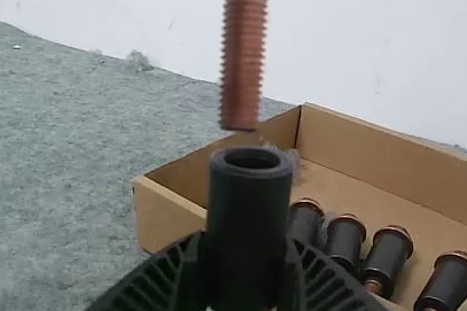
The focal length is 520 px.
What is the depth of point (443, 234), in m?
0.303
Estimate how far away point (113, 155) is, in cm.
36.1
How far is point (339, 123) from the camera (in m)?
0.345
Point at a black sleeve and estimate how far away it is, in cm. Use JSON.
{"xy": [251, 222], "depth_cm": 11.0}
